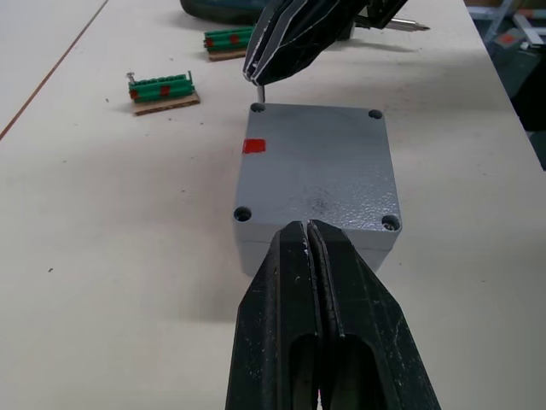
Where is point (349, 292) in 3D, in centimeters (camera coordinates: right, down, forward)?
(1.5, 1.7, 6.5)

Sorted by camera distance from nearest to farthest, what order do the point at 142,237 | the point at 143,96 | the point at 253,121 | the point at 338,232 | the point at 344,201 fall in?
the point at 338,232 < the point at 344,201 < the point at 253,121 < the point at 142,237 < the point at 143,96

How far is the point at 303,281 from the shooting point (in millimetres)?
68

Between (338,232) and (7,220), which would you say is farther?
(7,220)

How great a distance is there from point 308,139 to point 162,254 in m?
0.103

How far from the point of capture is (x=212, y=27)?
33.7 cm

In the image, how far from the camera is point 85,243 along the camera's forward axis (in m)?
0.192

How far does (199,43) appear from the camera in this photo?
32.1 cm

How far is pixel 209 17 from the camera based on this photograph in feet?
1.119

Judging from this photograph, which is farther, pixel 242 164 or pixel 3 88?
pixel 3 88

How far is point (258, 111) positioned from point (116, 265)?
11.4 cm

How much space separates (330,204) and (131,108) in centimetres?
19.9

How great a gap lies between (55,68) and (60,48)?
3.4cm

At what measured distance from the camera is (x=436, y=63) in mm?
308

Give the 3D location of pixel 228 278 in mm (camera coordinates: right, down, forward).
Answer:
(-25, 40, 181)

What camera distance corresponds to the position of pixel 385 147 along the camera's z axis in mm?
161

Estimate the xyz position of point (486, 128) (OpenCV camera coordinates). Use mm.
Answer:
(165, -59, 258)

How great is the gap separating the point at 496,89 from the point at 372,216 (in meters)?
0.241

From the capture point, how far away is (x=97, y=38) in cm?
32.3

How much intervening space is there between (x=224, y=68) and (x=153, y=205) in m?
0.152

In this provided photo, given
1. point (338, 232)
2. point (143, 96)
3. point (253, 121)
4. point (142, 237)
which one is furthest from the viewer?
point (143, 96)

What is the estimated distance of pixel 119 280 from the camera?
17.9 cm

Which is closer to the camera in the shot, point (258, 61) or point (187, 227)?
point (258, 61)
